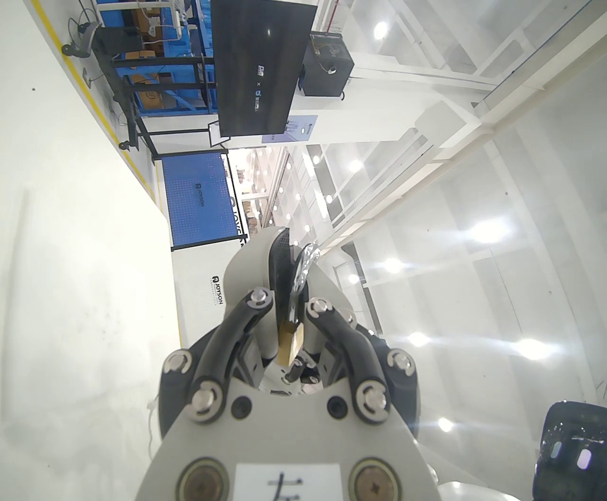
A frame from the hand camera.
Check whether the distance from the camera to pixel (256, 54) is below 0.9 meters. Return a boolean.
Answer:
False
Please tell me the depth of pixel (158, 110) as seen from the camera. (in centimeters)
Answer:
Roughly 269.4 centimeters.
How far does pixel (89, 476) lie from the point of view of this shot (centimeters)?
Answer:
Roughly 20.4 centimeters.
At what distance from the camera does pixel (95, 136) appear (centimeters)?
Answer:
Roughly 33.8 centimeters.
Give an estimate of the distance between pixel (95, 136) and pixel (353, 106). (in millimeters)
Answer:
Roughly 3916 millimeters.
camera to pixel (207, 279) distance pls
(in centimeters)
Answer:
Roughly 324.6 centimeters.
